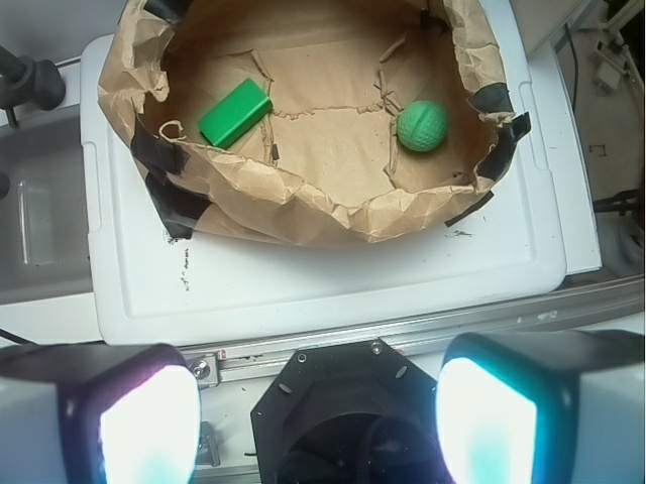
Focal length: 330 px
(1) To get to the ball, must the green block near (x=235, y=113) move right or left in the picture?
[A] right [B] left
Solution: A
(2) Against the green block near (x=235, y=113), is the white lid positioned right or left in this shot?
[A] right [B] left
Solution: A
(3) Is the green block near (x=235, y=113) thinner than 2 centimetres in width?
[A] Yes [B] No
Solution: B
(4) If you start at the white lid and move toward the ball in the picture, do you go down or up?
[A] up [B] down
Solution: A
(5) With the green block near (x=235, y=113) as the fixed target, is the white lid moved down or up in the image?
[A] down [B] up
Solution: B
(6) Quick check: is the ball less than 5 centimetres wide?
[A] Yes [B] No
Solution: A
